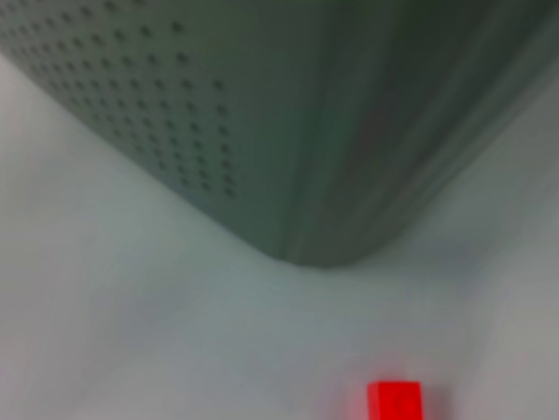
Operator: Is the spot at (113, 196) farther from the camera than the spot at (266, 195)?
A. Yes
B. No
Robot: A. Yes
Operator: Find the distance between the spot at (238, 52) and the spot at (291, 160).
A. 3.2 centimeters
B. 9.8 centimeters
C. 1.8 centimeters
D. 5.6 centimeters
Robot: A. 3.2 centimeters
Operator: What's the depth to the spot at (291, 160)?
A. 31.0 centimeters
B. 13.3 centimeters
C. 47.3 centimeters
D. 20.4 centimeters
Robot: B. 13.3 centimeters
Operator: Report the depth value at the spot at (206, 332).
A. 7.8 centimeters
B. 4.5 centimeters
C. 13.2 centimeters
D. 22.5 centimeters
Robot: D. 22.5 centimeters
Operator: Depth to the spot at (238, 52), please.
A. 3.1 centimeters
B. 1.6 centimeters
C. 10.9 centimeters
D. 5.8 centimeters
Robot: C. 10.9 centimeters
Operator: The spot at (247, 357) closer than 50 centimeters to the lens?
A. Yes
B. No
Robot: A. Yes
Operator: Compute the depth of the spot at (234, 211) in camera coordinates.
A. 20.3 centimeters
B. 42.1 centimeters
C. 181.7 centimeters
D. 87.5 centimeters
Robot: A. 20.3 centimeters
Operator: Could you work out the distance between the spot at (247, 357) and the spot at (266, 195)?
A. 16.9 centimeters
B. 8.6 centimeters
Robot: B. 8.6 centimeters
